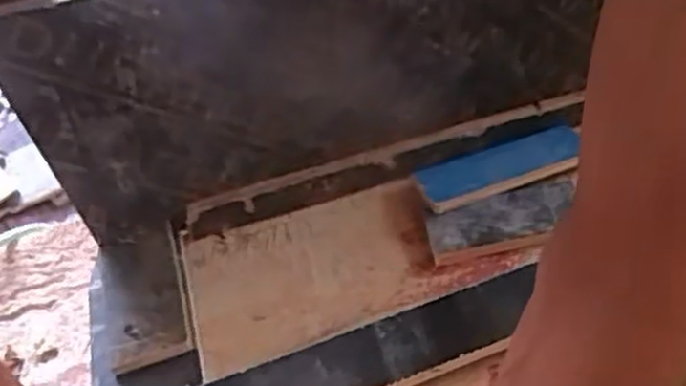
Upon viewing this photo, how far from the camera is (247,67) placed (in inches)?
25.46

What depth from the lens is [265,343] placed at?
63.7cm

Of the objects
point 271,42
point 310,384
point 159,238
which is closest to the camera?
point 310,384

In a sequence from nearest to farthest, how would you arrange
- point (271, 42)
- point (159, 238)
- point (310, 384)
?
point (310, 384) → point (271, 42) → point (159, 238)

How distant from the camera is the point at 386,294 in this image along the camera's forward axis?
2.154 ft

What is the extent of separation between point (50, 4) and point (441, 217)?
35.3cm

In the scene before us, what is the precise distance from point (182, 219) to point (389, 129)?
216 millimetres

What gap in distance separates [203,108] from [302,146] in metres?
0.10

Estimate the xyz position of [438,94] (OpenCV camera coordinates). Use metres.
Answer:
(0.094, -0.097, 0.734)

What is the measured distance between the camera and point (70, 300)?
2.350ft

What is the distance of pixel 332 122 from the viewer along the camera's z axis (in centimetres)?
70.4

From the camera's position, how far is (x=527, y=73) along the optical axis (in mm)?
757

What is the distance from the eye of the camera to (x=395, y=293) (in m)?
0.66

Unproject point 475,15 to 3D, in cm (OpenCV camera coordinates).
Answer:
(12.2, -16.3, 68.3)

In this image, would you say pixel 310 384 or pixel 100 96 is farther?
pixel 100 96

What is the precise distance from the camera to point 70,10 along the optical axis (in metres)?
0.59

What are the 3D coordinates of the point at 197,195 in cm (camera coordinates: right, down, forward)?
(-13.3, 0.3, 73.3)

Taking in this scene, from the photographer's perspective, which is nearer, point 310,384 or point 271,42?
point 310,384

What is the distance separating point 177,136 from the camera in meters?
0.68

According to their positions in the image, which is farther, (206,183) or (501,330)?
(206,183)

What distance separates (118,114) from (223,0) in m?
0.13

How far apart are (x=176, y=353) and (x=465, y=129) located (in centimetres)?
35.2

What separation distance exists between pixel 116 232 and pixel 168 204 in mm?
52
